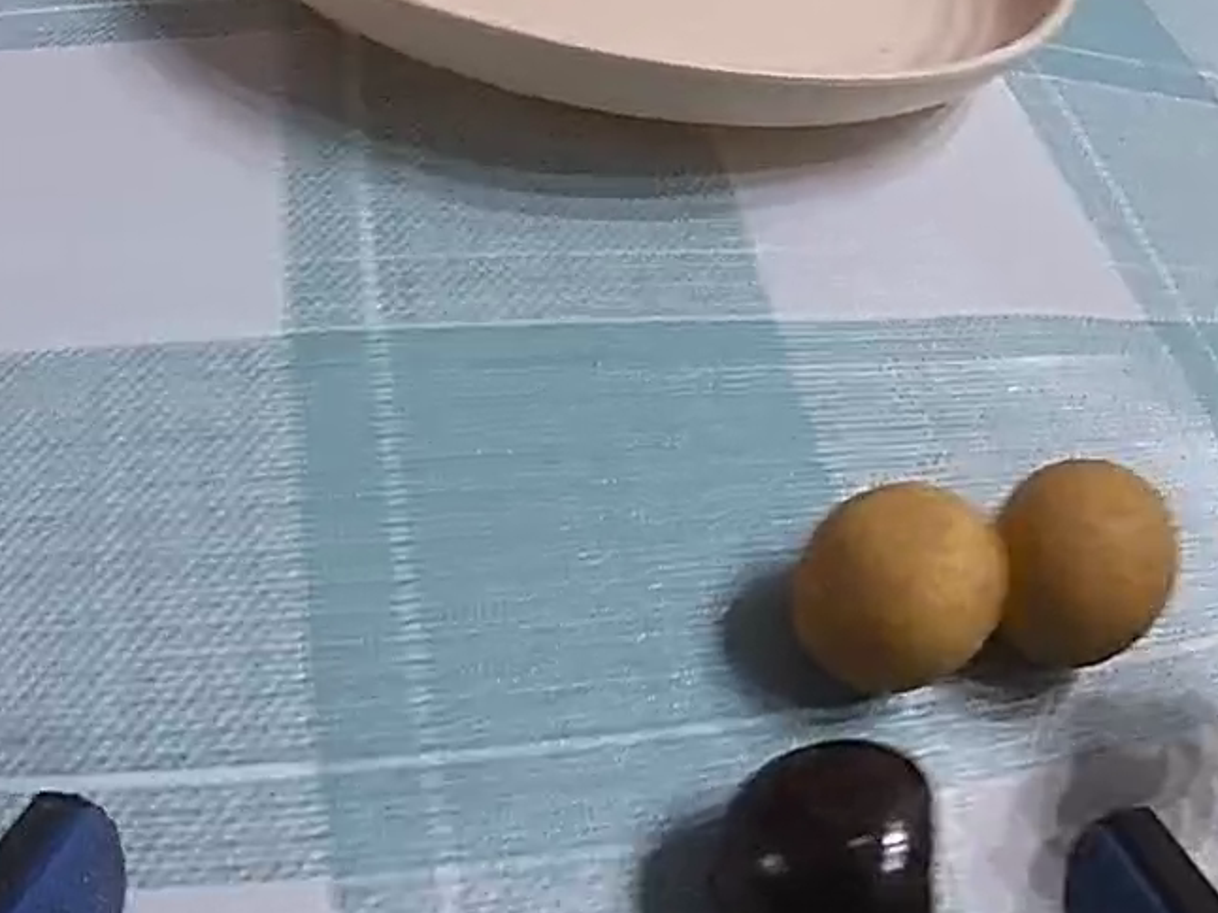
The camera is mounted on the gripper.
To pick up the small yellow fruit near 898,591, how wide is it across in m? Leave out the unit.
0.027
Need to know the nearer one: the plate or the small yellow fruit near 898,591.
small yellow fruit
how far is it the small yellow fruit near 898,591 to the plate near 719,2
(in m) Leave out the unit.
0.143
